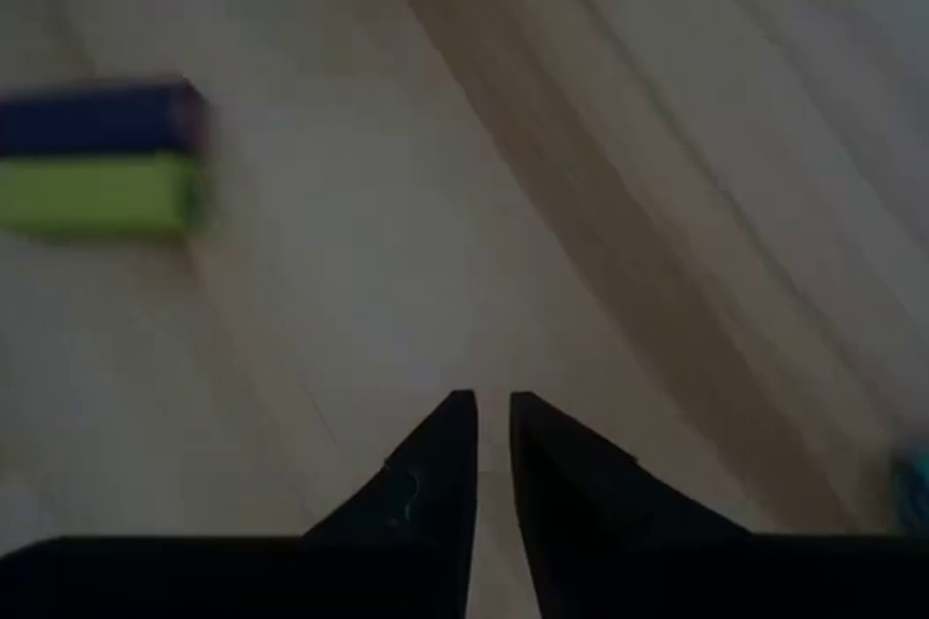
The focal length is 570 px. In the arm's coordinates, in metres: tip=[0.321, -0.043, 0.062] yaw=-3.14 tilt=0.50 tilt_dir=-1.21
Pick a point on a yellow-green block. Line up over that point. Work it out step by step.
Yellow-green block: pixel (122, 194)
Spot straight below the gripper: (518, 397)
Gap right in the image ≈ -0.132 m
Gap up in the image ≈ 0.067 m
Image right, in the arm's axes = (cos(yaw), sin(yaw)) = (cos(-3.14), sin(-3.14)) = (-1.000, -0.002)
Image up, in the arm's axes = (-sin(yaw), cos(yaw)) = (0.002, -1.000)
Move = gap right × image right + gap up × image up = -0.132 × (-1.000, -0.002) + 0.067 × (0.002, -1.000) = (0.132, -0.067) m
Goal = tip + move = (0.321, -0.043) + (0.132, -0.067) = (0.453, -0.110) m
Distance to move = √(0.132² + (-0.067)²) = 0.148 m
Lined up already (within 0.02 m)? 0.148 ≥ 0.02, so no
